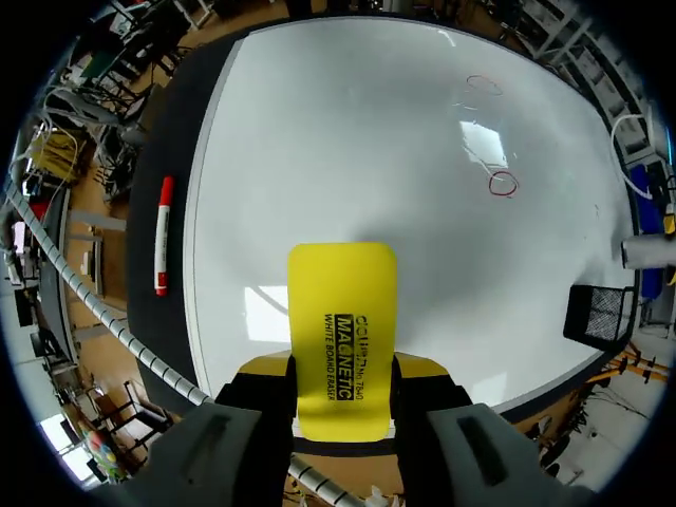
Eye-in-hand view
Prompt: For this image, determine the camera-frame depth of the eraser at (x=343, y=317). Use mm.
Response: 90

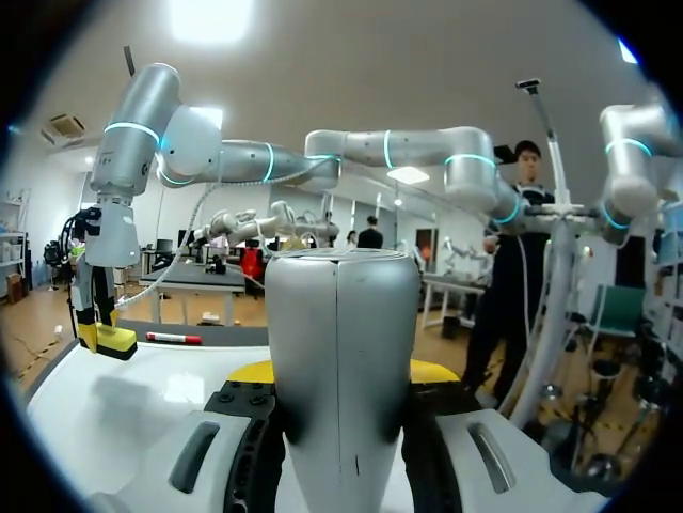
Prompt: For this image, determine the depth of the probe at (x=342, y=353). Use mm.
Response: 61

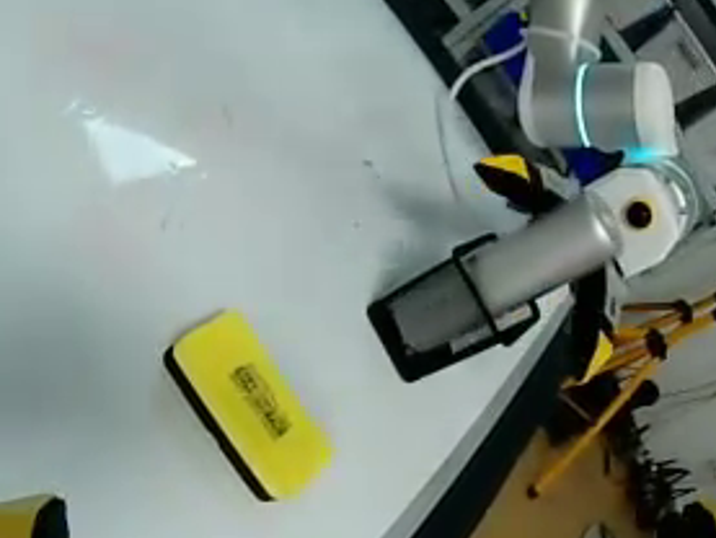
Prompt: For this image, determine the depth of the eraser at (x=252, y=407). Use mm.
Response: 298

